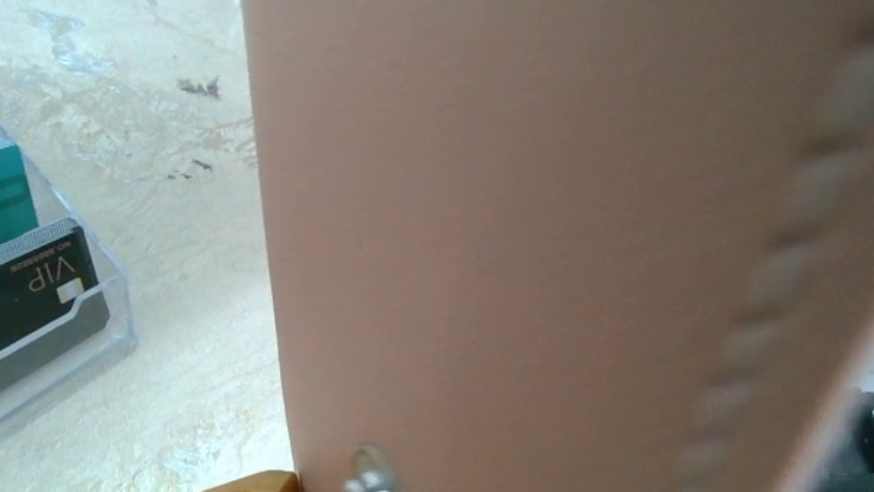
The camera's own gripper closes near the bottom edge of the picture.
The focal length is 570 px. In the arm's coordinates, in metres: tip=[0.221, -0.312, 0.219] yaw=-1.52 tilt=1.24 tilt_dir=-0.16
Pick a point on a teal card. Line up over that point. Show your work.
Teal card: pixel (3, 213)
Where the gripper would land: below the picture
Offset right in the picture ≈ -0.123 m
Offset up in the picture ≈ 0.144 m
Picture right, in the arm's axes = (cos(yaw), sin(yaw)) = (cos(-1.52), sin(-1.52)) = (0.051, -0.999)
Picture up, in the arm's axes = (-sin(yaw), cos(yaw)) = (0.999, 0.051)
Move = offset right × picture right + offset up × picture up = -0.123 × (0.051, -0.999) + 0.144 × (0.999, 0.051) = (0.138, 0.130) m
Target = tip + move = (0.221, -0.312) + (0.138, 0.130) = (0.359, -0.182) m
Length of the move = √(0.138² + 0.130²) = 0.190 m
Lined up before the move (within 0.02 m)? 0.190 ≥ 0.02, so no
